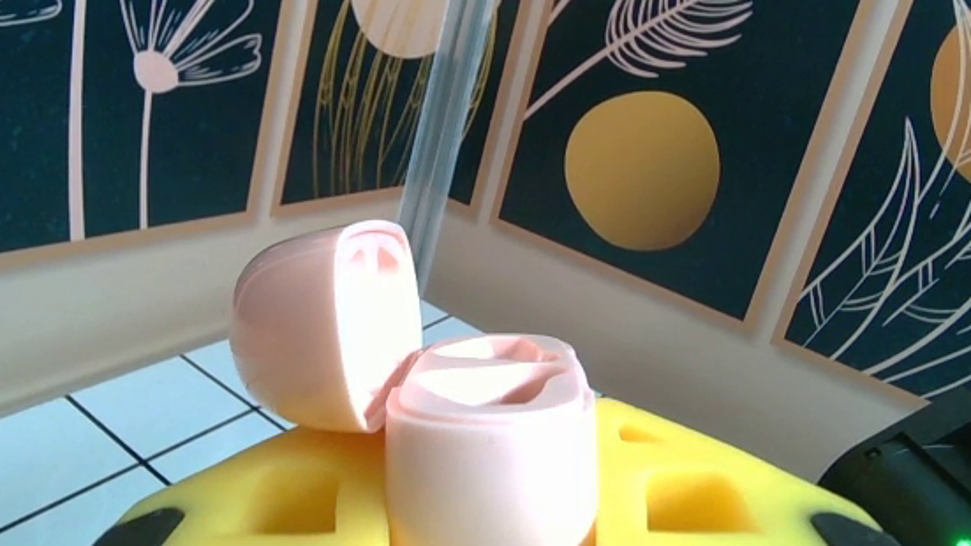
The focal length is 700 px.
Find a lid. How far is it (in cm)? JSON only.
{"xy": [326, 324], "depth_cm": 6.9}
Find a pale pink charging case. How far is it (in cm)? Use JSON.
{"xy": [487, 418], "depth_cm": 5.9}
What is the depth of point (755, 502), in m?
0.063
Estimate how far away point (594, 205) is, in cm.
80.3
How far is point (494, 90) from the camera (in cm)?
85.6
